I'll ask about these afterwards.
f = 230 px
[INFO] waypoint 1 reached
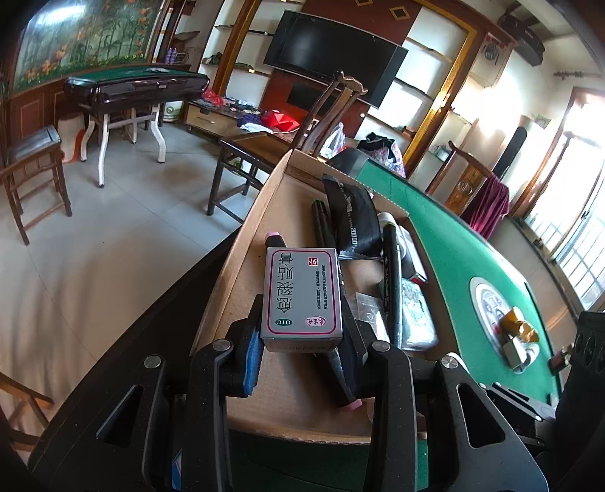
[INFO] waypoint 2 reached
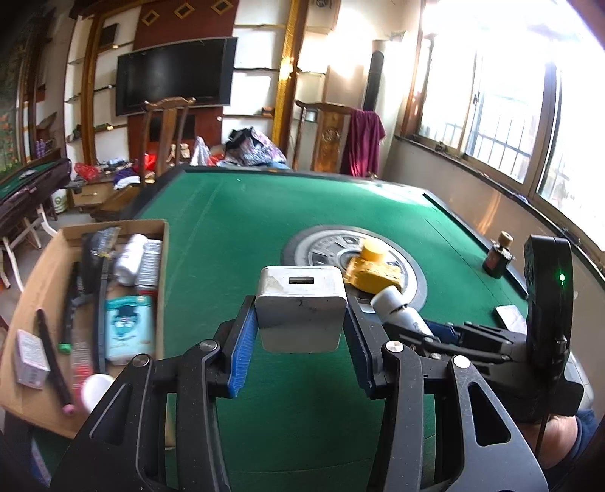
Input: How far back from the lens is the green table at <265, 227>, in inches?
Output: 15.8 inches.
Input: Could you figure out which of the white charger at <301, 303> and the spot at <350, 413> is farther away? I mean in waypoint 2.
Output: The spot at <350, 413>.
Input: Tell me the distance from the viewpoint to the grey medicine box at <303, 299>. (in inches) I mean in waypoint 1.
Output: 3.8 inches.
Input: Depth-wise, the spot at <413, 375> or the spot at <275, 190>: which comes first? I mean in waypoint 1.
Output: The spot at <413, 375>.
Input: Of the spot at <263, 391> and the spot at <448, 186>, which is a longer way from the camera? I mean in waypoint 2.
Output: The spot at <448, 186>.
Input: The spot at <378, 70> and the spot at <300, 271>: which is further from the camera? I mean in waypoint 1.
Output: The spot at <378, 70>.
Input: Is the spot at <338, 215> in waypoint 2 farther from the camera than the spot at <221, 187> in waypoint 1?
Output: No.
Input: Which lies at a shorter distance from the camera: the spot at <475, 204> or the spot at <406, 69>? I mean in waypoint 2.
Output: The spot at <475, 204>.
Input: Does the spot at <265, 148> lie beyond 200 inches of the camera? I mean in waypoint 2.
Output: No.
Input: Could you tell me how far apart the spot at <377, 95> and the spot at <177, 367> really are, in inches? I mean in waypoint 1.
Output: 88.3 inches.
